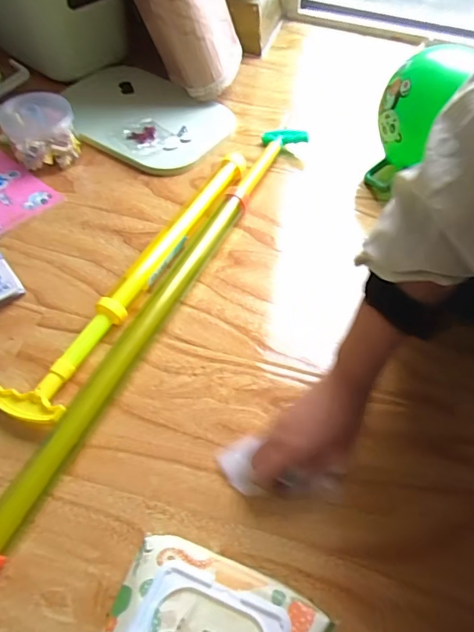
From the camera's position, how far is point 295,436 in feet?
1.138

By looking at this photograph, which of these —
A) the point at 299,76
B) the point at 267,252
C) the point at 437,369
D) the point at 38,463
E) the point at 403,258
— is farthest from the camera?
the point at 299,76

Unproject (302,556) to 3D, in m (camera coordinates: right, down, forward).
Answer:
(0.053, 0.192, 0.355)

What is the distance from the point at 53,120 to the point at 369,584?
0.623 m

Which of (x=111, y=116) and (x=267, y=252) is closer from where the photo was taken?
(x=267, y=252)

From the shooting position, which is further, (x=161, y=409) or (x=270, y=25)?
(x=270, y=25)

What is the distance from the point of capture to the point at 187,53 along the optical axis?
62.2 cm

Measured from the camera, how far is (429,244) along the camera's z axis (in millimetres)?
268

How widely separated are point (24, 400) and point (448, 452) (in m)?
0.385

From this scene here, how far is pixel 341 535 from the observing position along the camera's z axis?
36.2 centimetres

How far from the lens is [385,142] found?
57.2 centimetres

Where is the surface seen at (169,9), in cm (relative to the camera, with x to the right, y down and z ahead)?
(-8.3, -38.7, 58.0)

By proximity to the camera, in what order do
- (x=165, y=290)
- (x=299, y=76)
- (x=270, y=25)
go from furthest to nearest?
(x=270, y=25) > (x=299, y=76) > (x=165, y=290)

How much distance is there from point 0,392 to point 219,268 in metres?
0.247

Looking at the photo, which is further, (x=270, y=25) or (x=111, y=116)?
(x=270, y=25)

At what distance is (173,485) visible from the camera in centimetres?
38.9

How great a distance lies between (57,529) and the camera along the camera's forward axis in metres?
0.372

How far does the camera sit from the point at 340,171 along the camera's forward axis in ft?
2.746

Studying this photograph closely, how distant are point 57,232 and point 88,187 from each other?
3.34 inches

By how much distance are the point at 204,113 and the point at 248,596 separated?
2.048 feet

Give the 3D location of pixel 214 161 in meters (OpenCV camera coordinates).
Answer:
(-0.030, -0.214, 0.633)

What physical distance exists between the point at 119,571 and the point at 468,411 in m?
0.338

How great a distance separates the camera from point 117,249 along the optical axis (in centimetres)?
53.9
